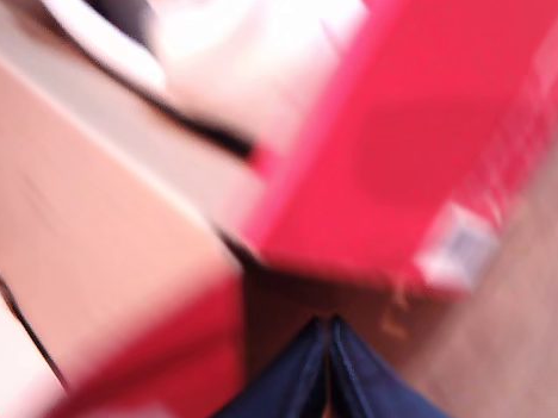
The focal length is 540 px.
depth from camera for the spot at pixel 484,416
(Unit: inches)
approx. 6.7 inches

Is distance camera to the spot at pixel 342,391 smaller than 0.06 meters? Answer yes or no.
no

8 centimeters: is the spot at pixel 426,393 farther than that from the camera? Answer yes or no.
yes

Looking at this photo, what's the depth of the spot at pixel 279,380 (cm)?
approx. 9.7 centimeters

